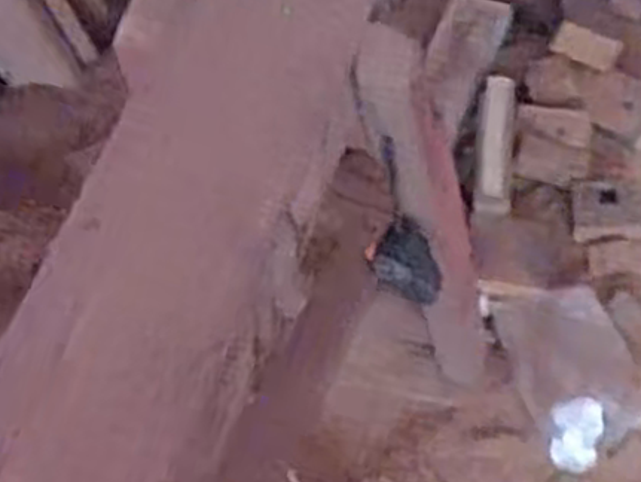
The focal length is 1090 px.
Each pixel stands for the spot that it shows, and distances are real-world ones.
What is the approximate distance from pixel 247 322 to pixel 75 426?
12.4cm

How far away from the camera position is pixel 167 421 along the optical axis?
70.0cm

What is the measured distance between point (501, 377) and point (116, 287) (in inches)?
30.83

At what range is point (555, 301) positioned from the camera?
1497 millimetres

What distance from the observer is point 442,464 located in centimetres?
140.8

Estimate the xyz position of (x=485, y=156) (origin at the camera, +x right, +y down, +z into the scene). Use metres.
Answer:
(0.235, -0.120, 1.535)

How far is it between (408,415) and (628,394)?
0.300m

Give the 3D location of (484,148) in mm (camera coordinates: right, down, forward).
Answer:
(232, -132, 1532)

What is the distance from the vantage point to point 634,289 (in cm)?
152.8

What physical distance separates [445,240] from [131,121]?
0.746 m

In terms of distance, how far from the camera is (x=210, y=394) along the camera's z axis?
71.3 centimetres

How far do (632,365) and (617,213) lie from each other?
0.236 meters

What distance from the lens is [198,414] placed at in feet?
2.317

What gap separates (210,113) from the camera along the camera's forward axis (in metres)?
0.754

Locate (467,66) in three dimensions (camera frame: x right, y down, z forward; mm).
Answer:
(238, -283, 1747)

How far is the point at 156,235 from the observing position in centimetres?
75.6

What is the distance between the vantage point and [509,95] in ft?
5.045
